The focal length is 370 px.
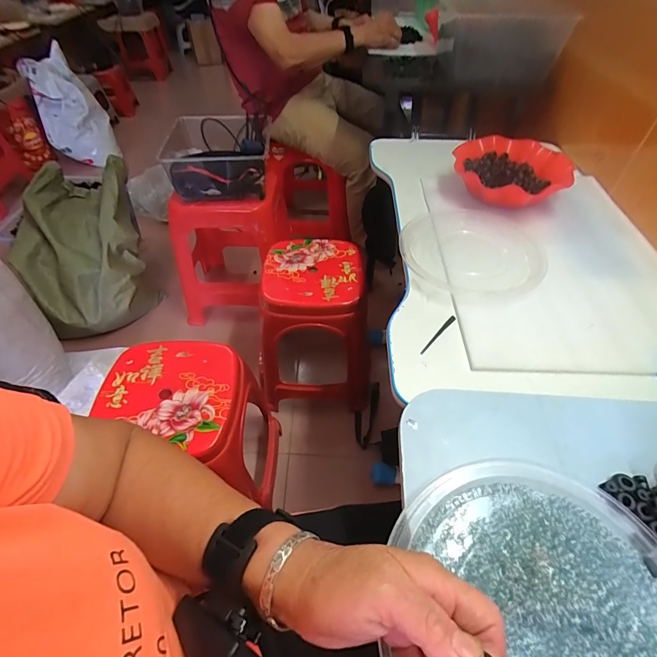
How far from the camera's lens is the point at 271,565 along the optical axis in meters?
0.23

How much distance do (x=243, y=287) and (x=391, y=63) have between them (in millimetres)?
822

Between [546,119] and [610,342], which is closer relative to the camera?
[610,342]

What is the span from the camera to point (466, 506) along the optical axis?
1.068 feet

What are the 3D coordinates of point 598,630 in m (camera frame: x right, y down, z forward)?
(0.188, 0.210, 0.260)

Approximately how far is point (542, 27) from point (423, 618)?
1.15m

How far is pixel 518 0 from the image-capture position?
1.07 metres

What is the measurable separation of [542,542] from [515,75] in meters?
1.08

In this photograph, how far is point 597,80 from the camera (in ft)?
2.72

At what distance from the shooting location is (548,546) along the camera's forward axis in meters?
0.29

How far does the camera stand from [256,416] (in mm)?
1169

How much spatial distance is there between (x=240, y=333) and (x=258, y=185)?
2.008 feet

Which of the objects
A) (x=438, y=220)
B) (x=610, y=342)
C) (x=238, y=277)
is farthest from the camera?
(x=238, y=277)

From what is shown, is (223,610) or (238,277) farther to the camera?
(238,277)

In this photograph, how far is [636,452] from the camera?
1.208 ft

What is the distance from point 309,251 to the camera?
1.01 meters

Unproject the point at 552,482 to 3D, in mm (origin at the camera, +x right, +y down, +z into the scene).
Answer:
(199, 136, 332)

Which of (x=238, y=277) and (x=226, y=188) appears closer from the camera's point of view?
(x=226, y=188)

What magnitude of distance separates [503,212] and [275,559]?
668 millimetres

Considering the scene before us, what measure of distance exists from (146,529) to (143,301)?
4.248 feet

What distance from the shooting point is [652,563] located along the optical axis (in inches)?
11.76

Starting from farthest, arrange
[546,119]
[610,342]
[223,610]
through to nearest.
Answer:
[546,119] → [610,342] → [223,610]

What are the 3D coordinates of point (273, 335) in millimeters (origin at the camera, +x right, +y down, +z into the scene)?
(-142, 17, 955)
